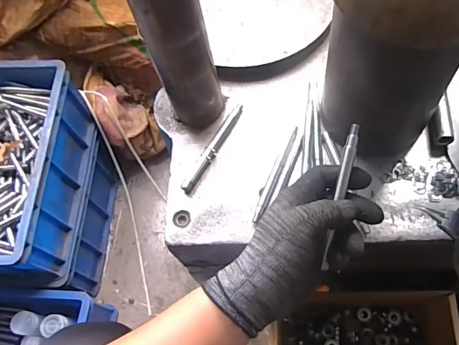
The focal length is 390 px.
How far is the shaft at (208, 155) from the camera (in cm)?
48.3
